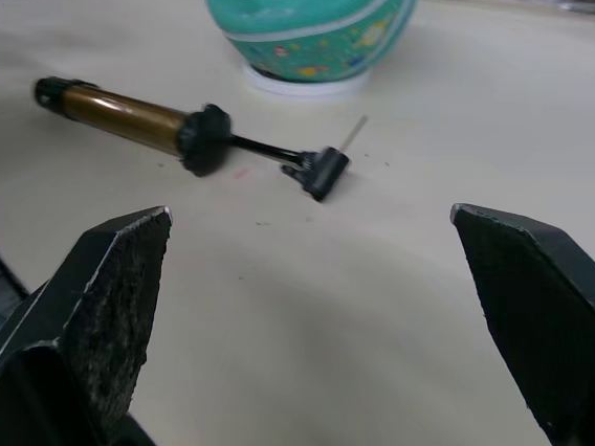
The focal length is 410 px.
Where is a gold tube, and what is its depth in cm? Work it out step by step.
Position in the image: (152, 125)
Endpoints: (117, 134), (130, 98)
Size in the image = √((130 - 117)² + (134 - 98)²) = 38 px
True size ≈ 2.7 cm
Distance = focal length · true size / size in the image = 410 · 2.7 / 38 = 29.1 cm
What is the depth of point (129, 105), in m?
0.294
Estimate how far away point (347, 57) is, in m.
0.299
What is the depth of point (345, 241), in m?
0.216
